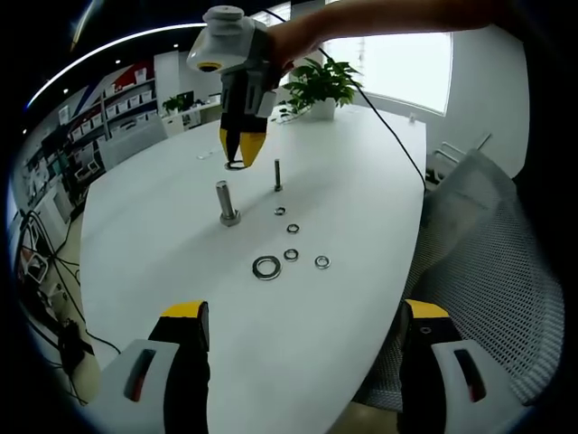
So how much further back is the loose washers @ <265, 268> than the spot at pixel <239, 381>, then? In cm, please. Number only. 10.4
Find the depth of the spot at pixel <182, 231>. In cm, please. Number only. 27.0
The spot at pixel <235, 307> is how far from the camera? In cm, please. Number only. 18.3
